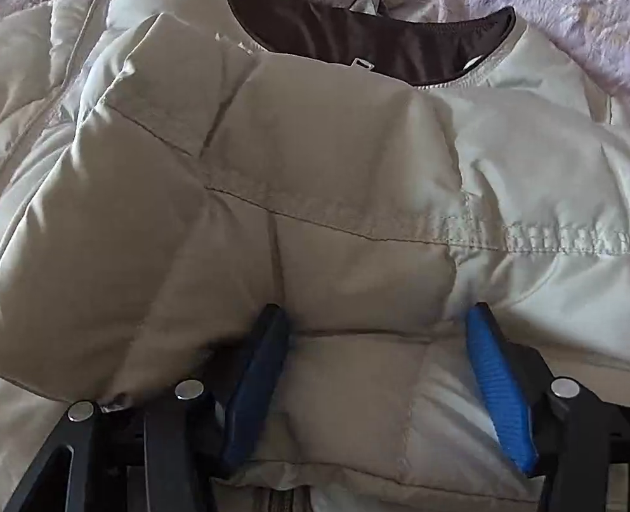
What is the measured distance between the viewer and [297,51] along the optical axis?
7.88 inches

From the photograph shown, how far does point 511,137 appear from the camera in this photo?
0.125 metres

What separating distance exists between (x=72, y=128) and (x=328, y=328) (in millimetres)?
146

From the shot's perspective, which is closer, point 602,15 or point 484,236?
point 484,236

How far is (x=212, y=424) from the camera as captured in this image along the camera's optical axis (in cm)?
7.2

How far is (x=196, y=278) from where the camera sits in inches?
3.84

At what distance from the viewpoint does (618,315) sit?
9.7 centimetres

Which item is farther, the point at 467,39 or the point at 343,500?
the point at 467,39

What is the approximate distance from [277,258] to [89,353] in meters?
0.059

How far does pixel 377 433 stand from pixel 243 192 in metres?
0.076

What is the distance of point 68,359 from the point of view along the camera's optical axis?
0.248 ft

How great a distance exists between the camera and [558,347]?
106mm

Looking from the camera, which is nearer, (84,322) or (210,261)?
(84,322)

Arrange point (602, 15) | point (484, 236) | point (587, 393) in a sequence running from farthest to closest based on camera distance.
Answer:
point (602, 15) → point (484, 236) → point (587, 393)

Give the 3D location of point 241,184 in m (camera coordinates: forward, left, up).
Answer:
(0.110, 0.021, 0.020)

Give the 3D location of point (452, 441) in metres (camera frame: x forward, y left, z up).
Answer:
(0.090, -0.034, -0.050)

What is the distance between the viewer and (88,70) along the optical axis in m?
0.170

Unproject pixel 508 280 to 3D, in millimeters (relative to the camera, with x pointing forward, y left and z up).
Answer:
(112, -60, -9)

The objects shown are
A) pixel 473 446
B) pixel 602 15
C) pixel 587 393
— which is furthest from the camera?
pixel 602 15

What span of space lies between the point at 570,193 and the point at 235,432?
0.405ft

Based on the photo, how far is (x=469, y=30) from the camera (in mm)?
213

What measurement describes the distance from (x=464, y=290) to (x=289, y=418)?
64 mm
